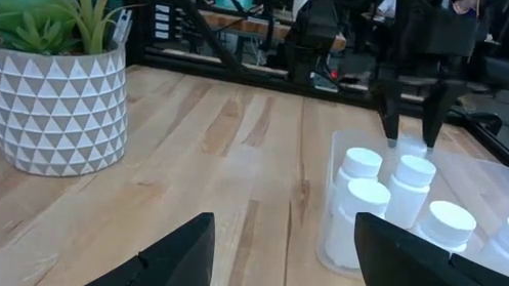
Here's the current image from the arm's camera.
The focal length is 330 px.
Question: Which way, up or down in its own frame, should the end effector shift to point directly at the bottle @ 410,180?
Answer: down

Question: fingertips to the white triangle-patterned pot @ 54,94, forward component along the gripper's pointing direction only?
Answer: 20.9 centimetres

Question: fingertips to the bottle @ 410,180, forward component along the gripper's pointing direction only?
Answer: 20.4 centimetres

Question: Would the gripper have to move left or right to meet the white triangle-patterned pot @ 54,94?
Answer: left

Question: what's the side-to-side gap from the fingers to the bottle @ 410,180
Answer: right by 13.3 centimetres

